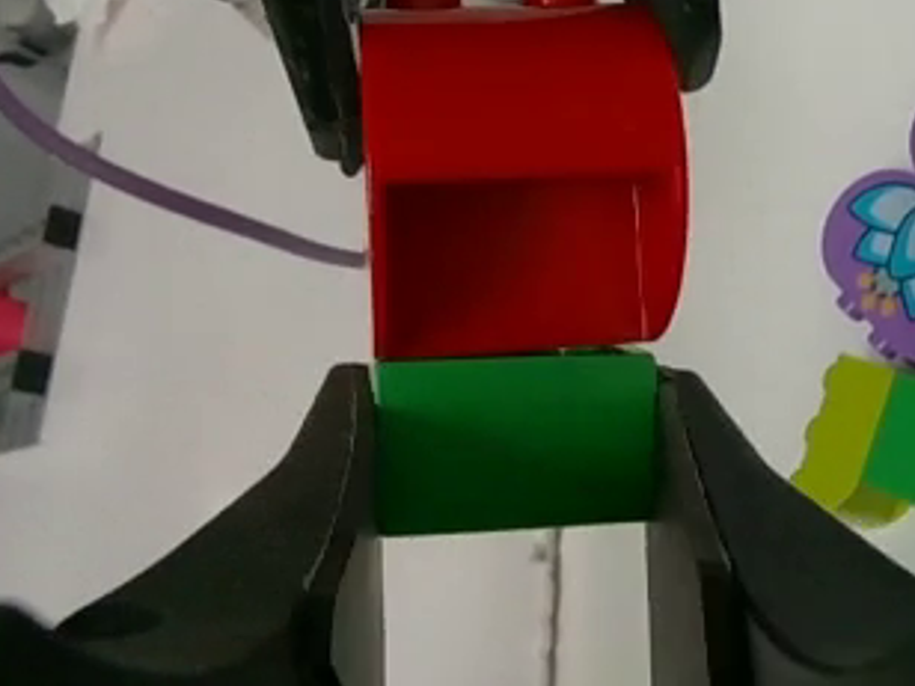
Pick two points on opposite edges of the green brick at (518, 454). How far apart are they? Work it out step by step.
True size: about 1.9 cm
Edge pixels: (514, 356), (521, 525)
Size in the image = sqrt((521 - 514)^2 + (525 - 356)^2) = 169 px
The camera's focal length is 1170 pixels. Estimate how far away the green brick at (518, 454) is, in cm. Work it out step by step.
Depth = focal length * true size / size in the image = 1170 * 1.9 / 169 = 13.2 cm
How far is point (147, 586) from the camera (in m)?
0.08
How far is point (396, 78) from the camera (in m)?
0.12
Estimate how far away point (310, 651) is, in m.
0.07
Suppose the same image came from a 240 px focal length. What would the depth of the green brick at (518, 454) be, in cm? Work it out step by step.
Depth = focal length * true size / size in the image = 240 * 1.9 / 169 = 2.7 cm
